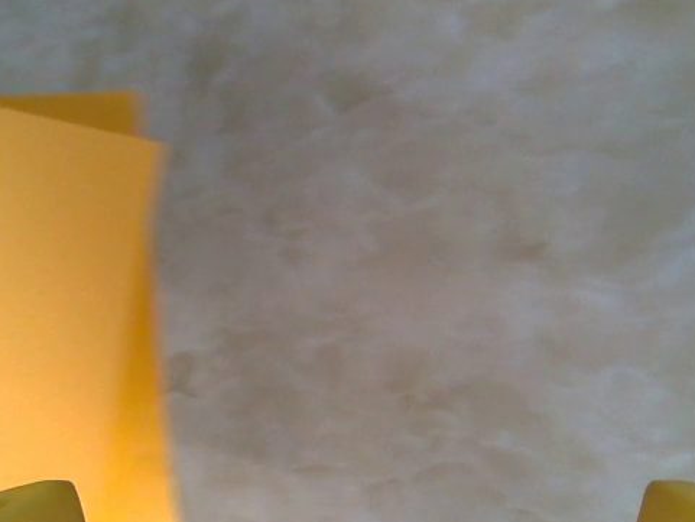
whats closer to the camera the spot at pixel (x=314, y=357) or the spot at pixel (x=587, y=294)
spot at pixel (x=587, y=294)
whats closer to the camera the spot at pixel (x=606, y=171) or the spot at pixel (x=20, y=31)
spot at pixel (x=606, y=171)
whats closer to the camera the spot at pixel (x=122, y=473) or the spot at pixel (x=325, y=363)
spot at pixel (x=122, y=473)
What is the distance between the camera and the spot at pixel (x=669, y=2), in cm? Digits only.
26.6
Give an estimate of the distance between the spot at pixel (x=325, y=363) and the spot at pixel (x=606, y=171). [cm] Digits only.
16.4
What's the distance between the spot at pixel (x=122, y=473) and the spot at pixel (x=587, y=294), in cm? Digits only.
20.6
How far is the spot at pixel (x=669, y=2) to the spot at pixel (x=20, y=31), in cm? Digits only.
54.4
